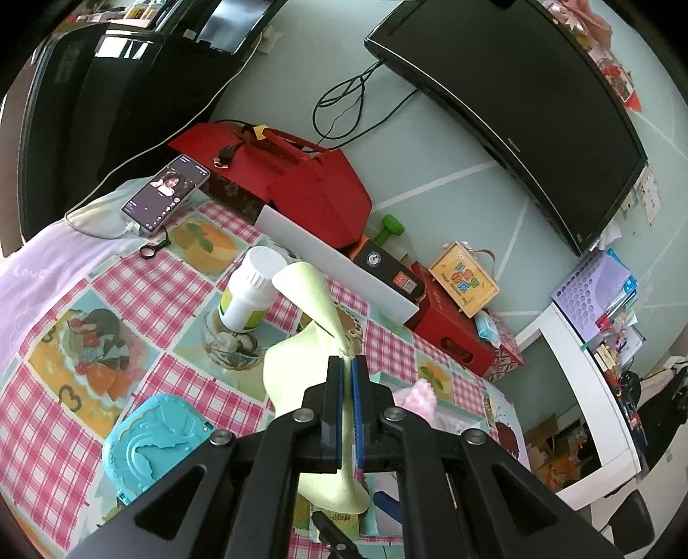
Could you tell me how far apart the spot at pixel (390,281) and the spot at pixel (317,73) really are? [mm] Roughly is fine. Tell me briefly.
Roughly 633 millimetres in a straight line.

Could you tell me how far apart the spot at pixel (366,120) and the spot at pixel (334,246) really are? [mm] Roughly is fine. Tell me briefly.
Roughly 425 millimetres in a straight line.

Could you tell me how far apart the spot at pixel (443,231) and the spot at pixel (458,96) really are? [mm] Roughly is fine. Tell me briefly.
Roughly 436 millimetres in a straight line.

Please tell me the depth of the spot at pixel (317,73) as seen from the camera. [mm] Roughly is fine. Tell me briefly.
It's 558 millimetres away.

Give me the depth of the spot at pixel (369,176). [mm] Roughly is fine. Tell me briefly.
It's roughly 729 millimetres from the lens.

Give me the range from the camera to the spot at pixel (458,96). [mm] Roughly is fine. Tell me briefly.
Maybe 446 millimetres.

